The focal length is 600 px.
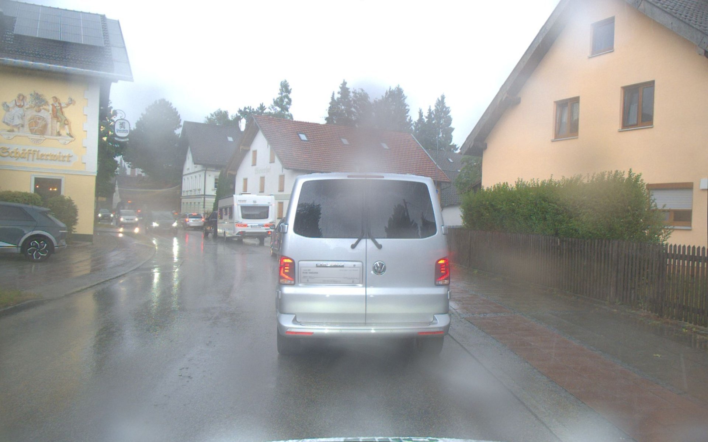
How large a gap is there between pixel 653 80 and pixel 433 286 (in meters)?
13.0

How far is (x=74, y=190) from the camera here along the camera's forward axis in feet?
81.6

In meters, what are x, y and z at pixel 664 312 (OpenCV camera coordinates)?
(4.40, 1.32, 8.60)

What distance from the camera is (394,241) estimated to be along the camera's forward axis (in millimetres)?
5927

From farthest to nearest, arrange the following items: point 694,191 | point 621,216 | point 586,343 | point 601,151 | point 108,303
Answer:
point 601,151 → point 694,191 → point 108,303 → point 621,216 → point 586,343

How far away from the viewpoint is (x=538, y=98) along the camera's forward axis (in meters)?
19.8

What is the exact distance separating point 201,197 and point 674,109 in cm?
5938

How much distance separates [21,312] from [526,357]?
308 inches

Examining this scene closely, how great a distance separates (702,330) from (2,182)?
81.1 ft

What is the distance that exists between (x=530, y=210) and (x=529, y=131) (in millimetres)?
7569

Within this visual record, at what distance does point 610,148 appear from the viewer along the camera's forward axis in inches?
673

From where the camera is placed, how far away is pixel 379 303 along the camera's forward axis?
587 centimetres

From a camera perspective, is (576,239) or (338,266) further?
(576,239)

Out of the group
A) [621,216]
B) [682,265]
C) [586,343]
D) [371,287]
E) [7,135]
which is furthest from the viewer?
[7,135]

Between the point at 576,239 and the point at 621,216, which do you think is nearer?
the point at 621,216

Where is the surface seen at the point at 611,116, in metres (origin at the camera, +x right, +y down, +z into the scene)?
(7.23, -2.77, 17.12)

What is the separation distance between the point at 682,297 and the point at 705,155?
7.94m

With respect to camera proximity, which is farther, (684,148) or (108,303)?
(684,148)

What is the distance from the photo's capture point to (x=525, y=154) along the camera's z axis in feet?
66.4

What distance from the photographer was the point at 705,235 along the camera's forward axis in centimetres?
1451

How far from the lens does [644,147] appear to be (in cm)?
1609

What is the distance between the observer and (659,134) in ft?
51.6

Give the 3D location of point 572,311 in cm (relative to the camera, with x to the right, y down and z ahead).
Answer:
(336, 141, 941)
